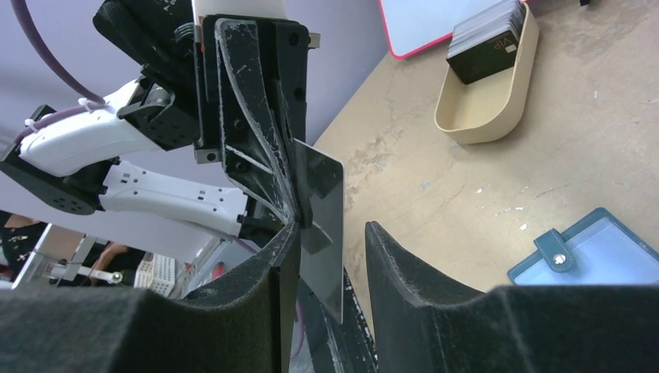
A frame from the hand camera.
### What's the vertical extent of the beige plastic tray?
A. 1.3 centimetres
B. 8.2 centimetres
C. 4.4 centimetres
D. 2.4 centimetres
C

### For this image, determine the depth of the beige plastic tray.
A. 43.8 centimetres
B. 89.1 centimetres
A

